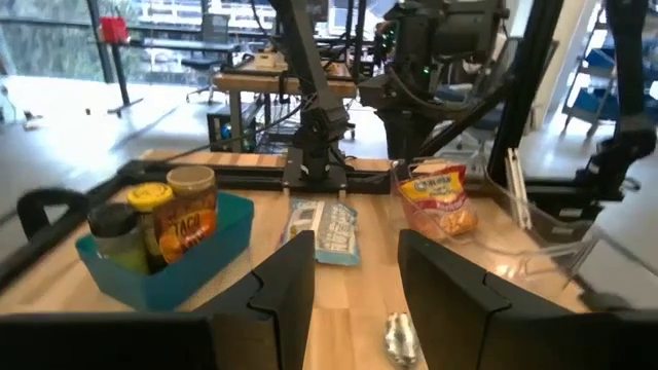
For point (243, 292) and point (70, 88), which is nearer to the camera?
point (243, 292)

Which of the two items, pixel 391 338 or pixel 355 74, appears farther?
pixel 355 74

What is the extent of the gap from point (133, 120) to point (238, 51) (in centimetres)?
139.0

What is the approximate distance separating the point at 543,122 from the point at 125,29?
193.32 inches

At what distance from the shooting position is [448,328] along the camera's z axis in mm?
73

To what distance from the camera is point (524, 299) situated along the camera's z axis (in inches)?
2.45

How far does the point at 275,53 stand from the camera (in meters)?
2.345

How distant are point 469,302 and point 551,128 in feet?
15.590

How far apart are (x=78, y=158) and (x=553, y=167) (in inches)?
158.84

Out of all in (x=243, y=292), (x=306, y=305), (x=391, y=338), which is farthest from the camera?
(x=391, y=338)

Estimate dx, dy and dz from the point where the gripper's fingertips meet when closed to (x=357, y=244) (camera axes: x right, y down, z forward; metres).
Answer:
(0.027, 0.060, 0.359)

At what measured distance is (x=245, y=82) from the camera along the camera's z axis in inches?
70.74

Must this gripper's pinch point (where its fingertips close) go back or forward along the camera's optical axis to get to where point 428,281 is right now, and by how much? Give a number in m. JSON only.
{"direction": "back", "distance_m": 0.027}

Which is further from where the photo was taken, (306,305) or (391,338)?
(391,338)

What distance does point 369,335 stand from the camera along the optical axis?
14.26 inches

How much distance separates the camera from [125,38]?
363.4cm

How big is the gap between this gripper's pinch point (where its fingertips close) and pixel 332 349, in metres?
0.277

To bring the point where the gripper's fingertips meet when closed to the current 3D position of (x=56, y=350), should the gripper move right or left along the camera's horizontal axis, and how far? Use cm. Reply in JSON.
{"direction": "left", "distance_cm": 3.9}

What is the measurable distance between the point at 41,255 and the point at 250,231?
0.274 m

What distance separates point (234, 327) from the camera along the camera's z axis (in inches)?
1.48

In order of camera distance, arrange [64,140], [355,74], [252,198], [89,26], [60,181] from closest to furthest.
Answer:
1. [252,198]
2. [355,74]
3. [60,181]
4. [64,140]
5. [89,26]

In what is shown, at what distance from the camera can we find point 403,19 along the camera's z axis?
0.451 metres

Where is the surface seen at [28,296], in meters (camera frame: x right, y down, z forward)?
(-0.349, 0.125, 0.380)

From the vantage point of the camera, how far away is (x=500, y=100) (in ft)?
1.966

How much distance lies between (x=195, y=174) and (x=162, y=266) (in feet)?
0.400

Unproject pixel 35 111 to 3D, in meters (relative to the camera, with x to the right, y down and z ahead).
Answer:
(-3.219, -0.835, 3.586)

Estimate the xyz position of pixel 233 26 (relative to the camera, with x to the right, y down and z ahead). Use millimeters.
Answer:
(-1154, -1922, 3928)
